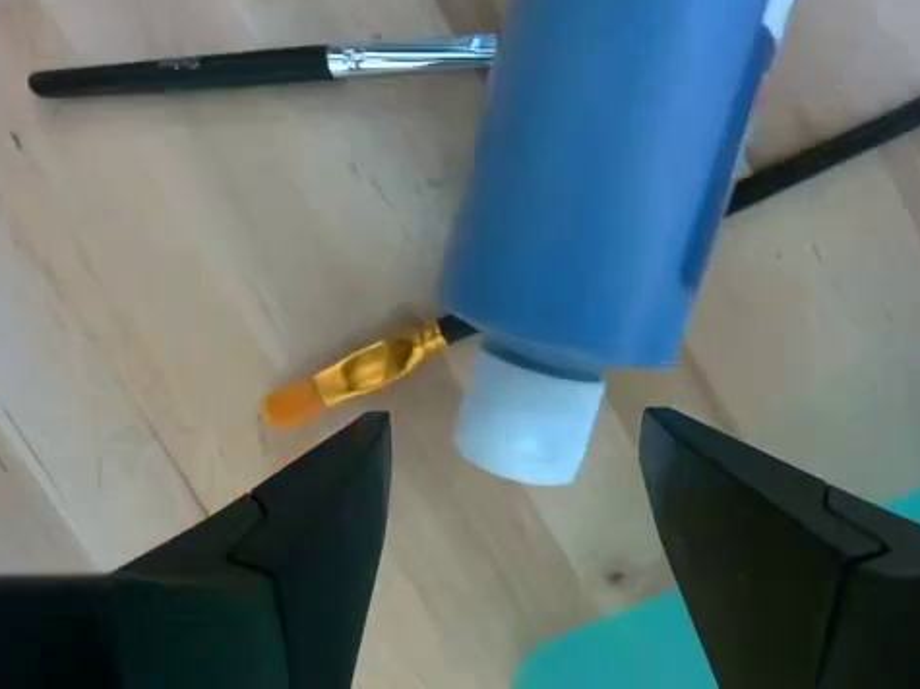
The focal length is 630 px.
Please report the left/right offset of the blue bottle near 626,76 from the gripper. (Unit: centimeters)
right 1.5 cm

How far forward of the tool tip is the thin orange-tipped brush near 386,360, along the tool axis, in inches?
2.2 in

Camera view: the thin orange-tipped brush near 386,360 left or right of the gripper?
left

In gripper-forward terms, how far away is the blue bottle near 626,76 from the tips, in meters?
0.014 m

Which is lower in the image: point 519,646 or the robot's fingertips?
point 519,646

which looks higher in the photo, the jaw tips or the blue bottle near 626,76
the blue bottle near 626,76

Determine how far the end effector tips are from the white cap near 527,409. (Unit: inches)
0.4 in

